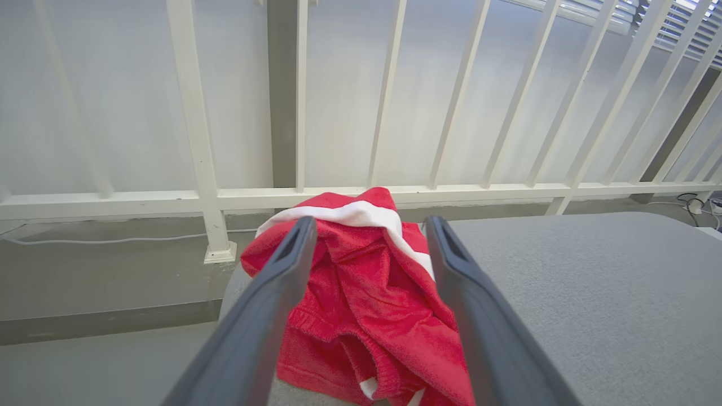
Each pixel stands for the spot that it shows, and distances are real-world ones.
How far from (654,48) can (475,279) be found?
4.250 feet

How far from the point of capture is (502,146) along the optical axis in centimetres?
81.2

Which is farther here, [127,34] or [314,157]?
[314,157]

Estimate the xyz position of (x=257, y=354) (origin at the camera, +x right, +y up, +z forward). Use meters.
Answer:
(-0.023, -0.034, 0.060)

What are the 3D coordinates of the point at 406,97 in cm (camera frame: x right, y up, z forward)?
(14.4, 32.7, 85.9)

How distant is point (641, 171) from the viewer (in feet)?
3.652

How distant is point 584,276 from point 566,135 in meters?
0.821

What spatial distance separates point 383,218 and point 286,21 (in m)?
0.677

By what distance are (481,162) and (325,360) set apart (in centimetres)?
90.8

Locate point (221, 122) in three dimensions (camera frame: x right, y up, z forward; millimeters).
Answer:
(-402, 231, 796)

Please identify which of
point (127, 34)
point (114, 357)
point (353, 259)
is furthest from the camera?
point (127, 34)

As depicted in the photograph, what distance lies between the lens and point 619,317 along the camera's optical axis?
298 mm

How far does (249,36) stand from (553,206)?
117.4cm

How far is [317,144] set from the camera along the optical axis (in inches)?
35.30

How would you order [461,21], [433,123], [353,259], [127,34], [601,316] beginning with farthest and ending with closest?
[433,123], [461,21], [127,34], [601,316], [353,259]

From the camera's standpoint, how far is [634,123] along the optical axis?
3.182 feet

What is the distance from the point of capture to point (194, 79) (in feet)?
1.677

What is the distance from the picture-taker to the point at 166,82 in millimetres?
700

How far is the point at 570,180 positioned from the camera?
989mm

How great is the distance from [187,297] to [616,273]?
2.554 ft

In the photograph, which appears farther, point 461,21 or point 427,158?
point 427,158

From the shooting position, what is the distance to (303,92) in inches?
24.05

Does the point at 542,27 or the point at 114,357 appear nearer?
the point at 114,357
